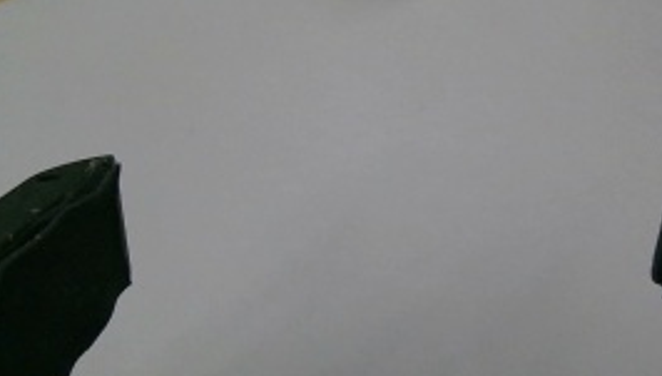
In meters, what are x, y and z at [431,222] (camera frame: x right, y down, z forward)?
(0.039, 0.013, 0.209)

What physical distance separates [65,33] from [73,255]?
31.6cm

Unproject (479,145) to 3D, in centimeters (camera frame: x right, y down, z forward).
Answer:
(6.4, -1.8, 23.2)

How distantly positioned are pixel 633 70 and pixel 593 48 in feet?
0.08

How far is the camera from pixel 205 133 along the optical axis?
262mm

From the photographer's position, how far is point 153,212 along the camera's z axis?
0.23 metres

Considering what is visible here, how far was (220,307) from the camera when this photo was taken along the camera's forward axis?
19.8cm

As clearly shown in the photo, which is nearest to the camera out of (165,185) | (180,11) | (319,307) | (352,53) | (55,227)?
(55,227)

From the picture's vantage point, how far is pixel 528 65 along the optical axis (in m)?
0.26

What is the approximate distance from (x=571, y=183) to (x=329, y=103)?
0.12 metres

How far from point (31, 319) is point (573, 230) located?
18.1 centimetres

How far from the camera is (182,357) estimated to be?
18.8 centimetres

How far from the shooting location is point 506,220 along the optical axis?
0.671 ft

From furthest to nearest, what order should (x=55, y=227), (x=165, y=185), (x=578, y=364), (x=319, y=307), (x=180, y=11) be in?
(x=180, y=11), (x=165, y=185), (x=319, y=307), (x=578, y=364), (x=55, y=227)

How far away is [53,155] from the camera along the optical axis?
0.27 m

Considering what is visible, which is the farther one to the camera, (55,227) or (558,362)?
(558,362)

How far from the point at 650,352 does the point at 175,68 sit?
0.26 m

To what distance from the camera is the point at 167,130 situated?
268 mm

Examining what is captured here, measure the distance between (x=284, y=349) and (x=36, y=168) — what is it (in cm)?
16.1

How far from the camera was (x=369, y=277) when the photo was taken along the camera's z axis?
197 millimetres

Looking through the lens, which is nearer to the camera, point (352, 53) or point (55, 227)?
point (55, 227)

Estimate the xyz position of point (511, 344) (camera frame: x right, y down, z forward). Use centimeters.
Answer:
(5.8, 5.1, 17.3)

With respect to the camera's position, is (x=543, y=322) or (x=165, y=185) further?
(x=165, y=185)
